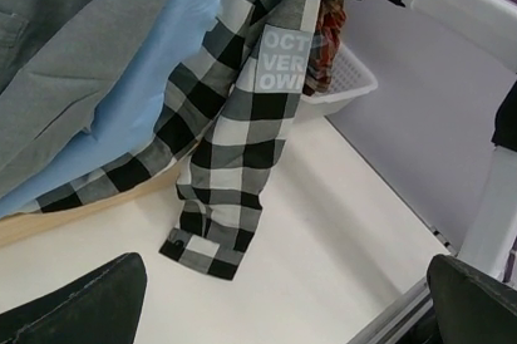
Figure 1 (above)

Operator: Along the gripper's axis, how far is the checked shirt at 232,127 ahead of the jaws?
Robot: 32.8 cm.
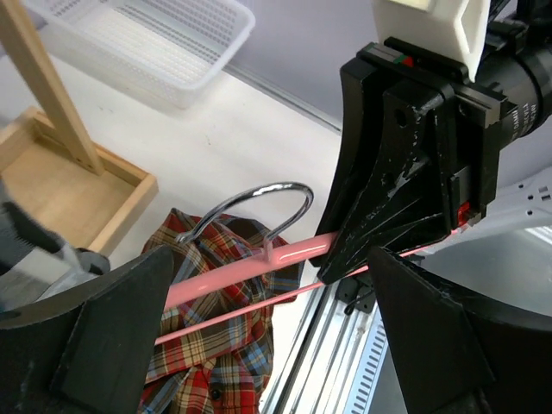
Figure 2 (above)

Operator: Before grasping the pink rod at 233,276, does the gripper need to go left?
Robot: Yes.
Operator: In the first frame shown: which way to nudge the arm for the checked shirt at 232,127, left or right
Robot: Left.
